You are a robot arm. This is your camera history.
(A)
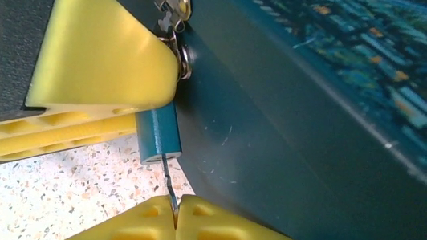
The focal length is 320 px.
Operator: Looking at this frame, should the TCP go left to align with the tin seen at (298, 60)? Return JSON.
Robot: {"estimate": false}
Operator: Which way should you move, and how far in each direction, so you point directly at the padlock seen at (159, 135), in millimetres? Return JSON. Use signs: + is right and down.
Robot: {"right_mm": -5, "down_mm": -24}
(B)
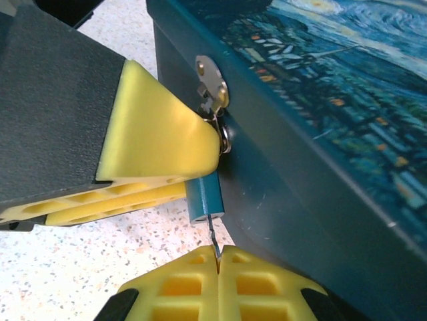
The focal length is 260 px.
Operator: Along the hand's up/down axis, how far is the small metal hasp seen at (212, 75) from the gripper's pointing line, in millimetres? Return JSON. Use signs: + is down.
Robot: {"down_mm": -61}
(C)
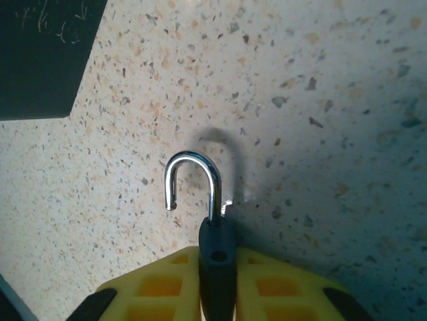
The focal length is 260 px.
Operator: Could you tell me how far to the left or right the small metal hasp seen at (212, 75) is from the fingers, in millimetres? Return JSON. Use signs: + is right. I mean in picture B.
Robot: {"right_mm": -2}
